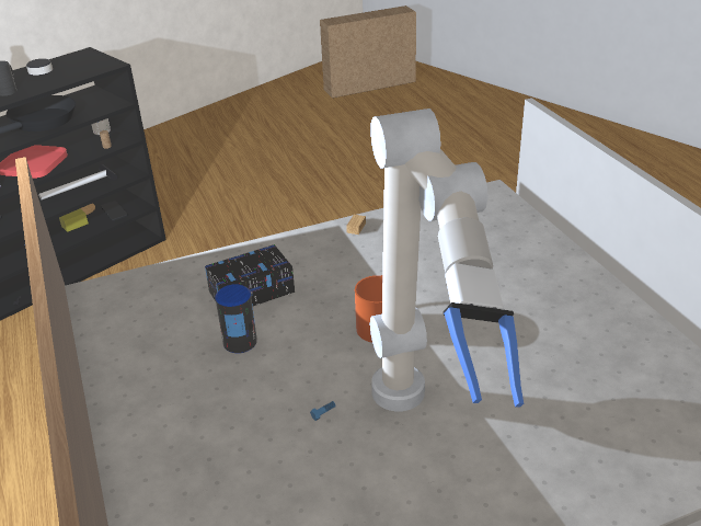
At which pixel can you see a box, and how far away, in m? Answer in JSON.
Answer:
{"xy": [254, 274], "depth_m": 1.611}

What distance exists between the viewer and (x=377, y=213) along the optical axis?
1.921m

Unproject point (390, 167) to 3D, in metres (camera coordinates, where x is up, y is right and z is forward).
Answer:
(0.133, 0.056, 1.096)

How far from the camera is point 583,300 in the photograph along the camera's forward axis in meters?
1.610

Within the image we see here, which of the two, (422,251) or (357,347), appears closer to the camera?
(357,347)

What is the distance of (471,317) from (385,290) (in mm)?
275

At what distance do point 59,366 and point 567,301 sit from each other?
99.2 centimetres

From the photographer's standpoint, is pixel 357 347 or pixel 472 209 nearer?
pixel 472 209

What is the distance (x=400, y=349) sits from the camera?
130.4 centimetres

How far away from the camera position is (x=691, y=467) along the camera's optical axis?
1251mm

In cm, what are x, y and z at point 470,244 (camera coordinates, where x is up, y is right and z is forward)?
(2.3, 15.4, 101.6)

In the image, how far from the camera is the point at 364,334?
5.010ft

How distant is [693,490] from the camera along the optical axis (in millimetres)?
1215

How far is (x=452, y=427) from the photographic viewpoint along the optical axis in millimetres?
1340

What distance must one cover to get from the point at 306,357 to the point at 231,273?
0.253 meters

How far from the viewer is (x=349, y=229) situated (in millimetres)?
1845

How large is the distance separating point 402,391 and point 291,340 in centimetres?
28.0

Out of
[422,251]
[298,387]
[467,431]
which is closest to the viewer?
[467,431]

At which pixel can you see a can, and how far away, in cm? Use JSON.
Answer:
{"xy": [236, 318], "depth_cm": 146.3}
